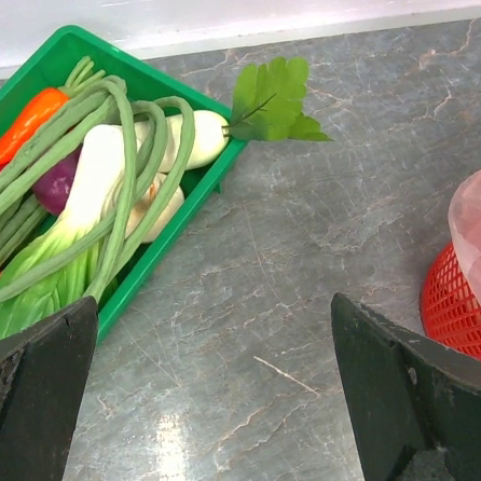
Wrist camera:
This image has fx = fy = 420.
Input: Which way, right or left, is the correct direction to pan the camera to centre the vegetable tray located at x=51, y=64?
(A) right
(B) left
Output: B
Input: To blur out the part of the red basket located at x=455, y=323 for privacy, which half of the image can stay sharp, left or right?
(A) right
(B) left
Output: B
